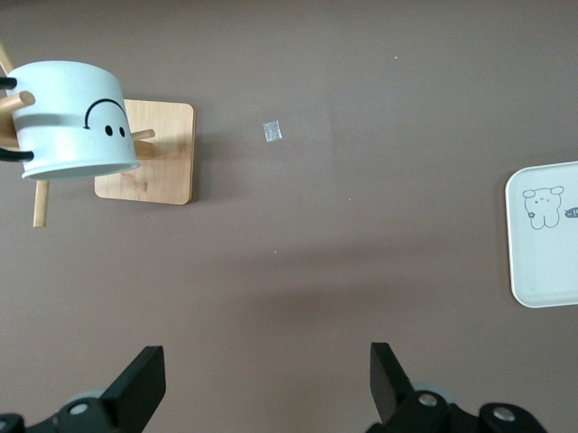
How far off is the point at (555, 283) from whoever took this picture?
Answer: It's roughly 53.5 centimetres from the lens.
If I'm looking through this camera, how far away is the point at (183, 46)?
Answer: Around 54.6 centimetres.
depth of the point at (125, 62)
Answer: The depth is 55.6 centimetres.
